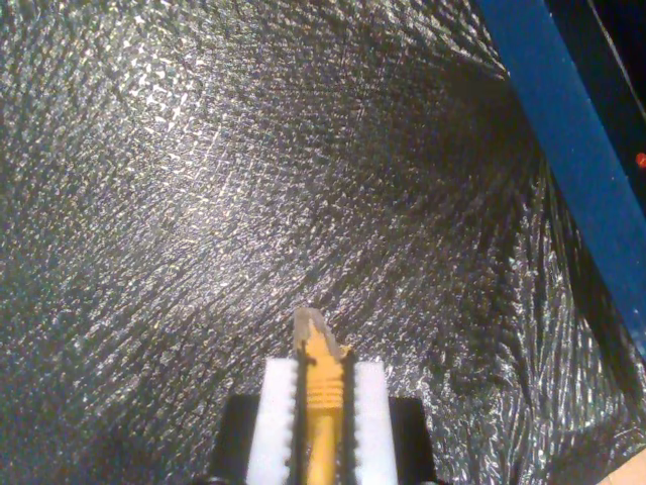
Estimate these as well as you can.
I'd like the distance from the camera to the surface at <468, 282>.
1. 1638 millimetres 2. 3390 millimetres 3. 791 millimetres 4. 382 millimetres
4
The surface at <189, 257> from the surface at <54, 331>, distance?
1. 46 millimetres 2. 153 millimetres 3. 84 millimetres
3
Which is closer to the camera if you compare the surface at <303, 18> and the surface at <68, 315>?
1. the surface at <303, 18> 2. the surface at <68, 315>
2
